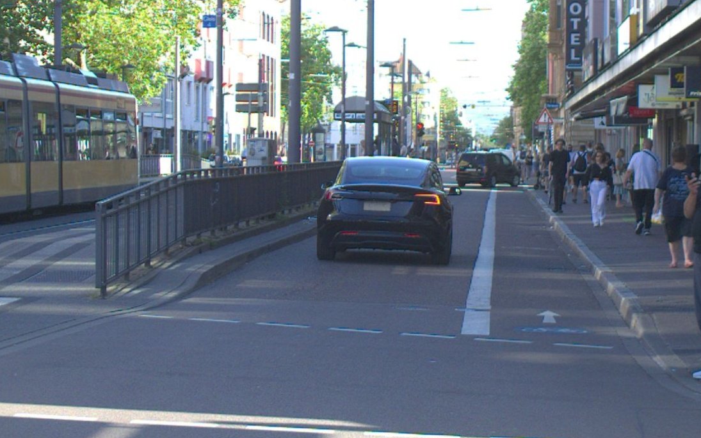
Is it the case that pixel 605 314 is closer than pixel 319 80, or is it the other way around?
pixel 605 314

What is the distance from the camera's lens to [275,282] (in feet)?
81.7

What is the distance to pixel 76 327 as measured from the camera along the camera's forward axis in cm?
1839

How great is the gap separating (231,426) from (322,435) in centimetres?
54

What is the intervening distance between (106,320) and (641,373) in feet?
16.9

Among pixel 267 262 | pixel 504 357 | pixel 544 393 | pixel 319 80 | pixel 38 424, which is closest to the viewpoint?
pixel 38 424

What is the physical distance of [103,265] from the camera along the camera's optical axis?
81.4ft

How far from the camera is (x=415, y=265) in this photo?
93.1 feet

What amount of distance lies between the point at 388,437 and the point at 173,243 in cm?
1334

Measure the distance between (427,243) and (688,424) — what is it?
1572cm

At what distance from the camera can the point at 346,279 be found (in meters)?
25.8

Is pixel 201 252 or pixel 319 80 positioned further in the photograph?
pixel 319 80

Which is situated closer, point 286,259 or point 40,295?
point 40,295

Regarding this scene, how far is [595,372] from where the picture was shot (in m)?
16.4

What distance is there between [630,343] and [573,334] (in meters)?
0.61

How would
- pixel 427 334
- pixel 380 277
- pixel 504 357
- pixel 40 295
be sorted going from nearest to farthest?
pixel 504 357 < pixel 427 334 < pixel 40 295 < pixel 380 277

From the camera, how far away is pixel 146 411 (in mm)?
13172

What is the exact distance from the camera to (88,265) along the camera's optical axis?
81.4 feet

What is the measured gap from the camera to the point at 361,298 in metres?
23.4

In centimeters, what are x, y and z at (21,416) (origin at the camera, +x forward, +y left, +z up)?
(1252, 189, -113)

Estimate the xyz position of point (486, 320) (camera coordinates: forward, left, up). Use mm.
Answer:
(20902, -1291, -954)

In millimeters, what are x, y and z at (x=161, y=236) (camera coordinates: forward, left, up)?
(24581, 2131, -193)

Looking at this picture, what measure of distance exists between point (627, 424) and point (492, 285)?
12.2m
